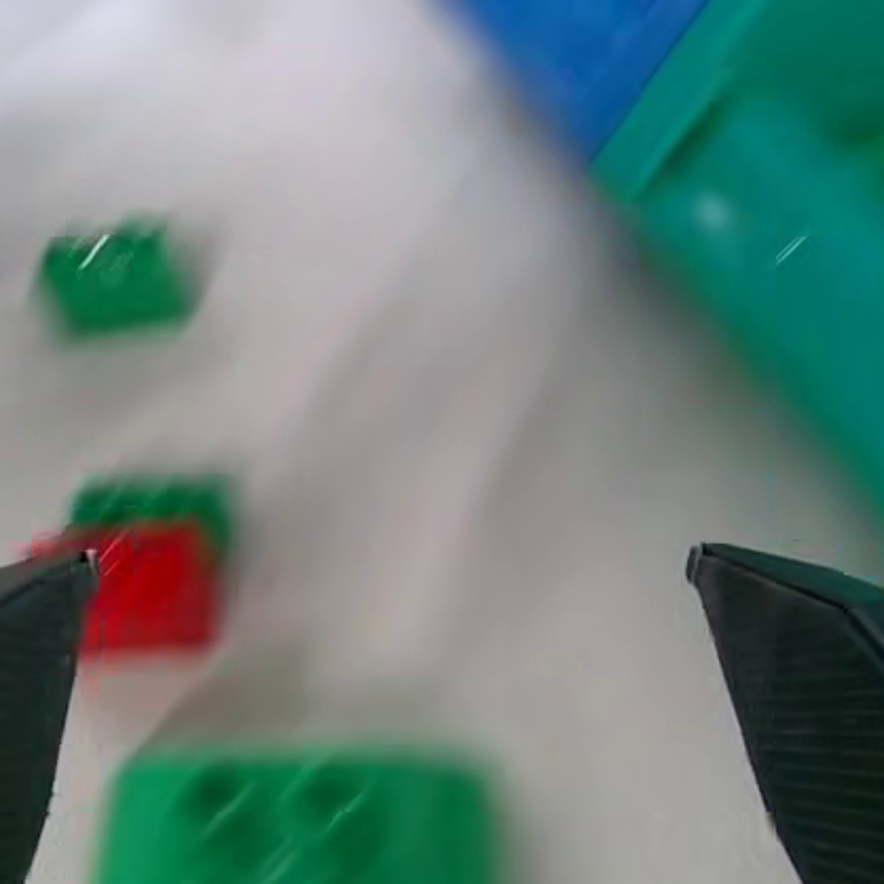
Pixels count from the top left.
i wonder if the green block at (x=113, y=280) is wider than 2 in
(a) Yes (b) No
b
